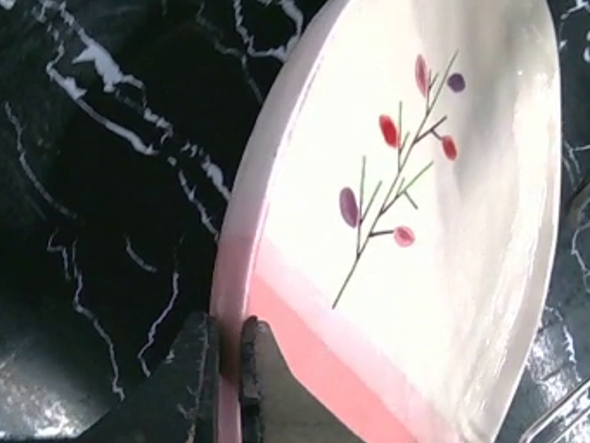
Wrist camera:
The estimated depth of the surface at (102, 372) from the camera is 23.2 cm.
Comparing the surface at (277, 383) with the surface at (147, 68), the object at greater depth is the surface at (147, 68).
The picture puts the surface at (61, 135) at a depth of 21.3 cm.
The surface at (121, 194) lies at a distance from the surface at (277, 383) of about 13.6 cm.
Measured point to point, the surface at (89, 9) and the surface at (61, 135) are 4.1 cm apart.
